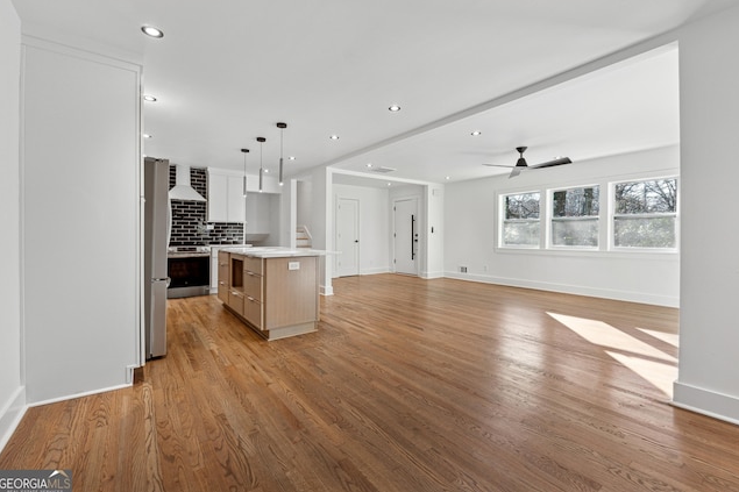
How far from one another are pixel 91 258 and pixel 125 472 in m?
1.52

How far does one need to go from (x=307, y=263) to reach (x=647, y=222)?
5621 millimetres

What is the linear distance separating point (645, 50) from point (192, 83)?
368 centimetres

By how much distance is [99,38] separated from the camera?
2.32m

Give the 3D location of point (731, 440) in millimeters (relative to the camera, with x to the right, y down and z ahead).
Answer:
(1964, 1054, 1764)

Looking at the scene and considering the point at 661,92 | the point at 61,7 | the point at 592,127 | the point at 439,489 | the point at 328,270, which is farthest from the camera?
the point at 328,270

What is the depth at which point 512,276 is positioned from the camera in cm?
723

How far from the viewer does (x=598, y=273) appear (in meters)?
5.92

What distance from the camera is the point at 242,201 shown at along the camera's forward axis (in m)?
7.04

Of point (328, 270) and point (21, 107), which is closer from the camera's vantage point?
point (21, 107)

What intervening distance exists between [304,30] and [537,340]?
3.60 m

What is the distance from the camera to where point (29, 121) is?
2116 millimetres

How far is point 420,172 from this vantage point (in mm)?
7084

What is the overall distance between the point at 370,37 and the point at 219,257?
152 inches

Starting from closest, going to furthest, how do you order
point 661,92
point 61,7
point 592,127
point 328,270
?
1. point 61,7
2. point 661,92
3. point 592,127
4. point 328,270

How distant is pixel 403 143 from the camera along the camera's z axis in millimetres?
4749

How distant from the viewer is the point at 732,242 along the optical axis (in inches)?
76.4

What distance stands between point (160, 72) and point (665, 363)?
5072 mm

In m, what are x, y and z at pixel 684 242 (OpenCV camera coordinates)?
(2.07, -0.02, 2.13)

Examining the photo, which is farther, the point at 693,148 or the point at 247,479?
the point at 693,148

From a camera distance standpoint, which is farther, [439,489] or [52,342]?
[52,342]

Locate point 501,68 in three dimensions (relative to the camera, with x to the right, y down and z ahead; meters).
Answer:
(1.10, -1.49, 2.73)

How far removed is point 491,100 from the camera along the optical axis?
3.38 m
